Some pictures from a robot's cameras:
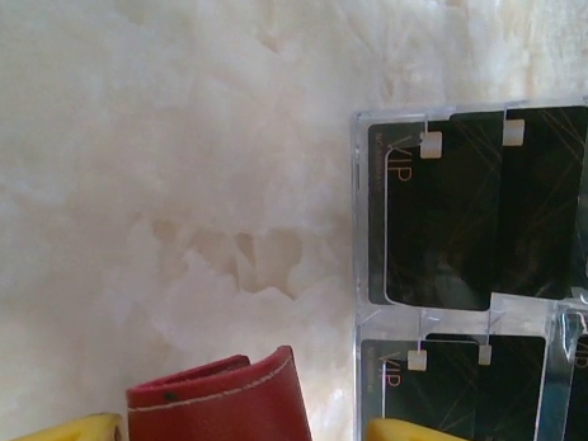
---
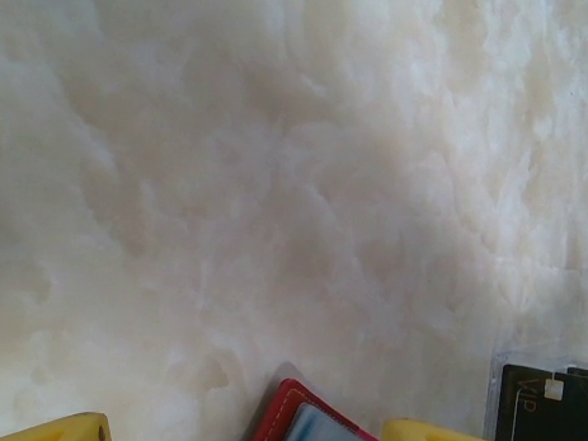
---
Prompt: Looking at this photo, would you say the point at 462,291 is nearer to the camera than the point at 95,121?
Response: Nope

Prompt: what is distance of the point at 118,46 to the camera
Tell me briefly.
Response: Depth: 5.3 inches.

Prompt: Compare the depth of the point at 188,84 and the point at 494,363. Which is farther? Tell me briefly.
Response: It's the point at 494,363.

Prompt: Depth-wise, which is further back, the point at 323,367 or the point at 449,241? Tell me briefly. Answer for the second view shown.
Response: My answer is the point at 449,241.

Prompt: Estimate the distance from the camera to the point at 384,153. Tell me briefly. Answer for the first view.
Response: The depth is 8.9 inches.

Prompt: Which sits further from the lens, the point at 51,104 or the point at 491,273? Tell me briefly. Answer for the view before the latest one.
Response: Probably the point at 491,273.

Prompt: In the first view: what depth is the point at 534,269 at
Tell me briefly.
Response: I'd estimate 9.3 inches.

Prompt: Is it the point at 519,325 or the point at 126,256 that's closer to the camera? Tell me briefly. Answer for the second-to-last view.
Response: The point at 126,256 is closer.

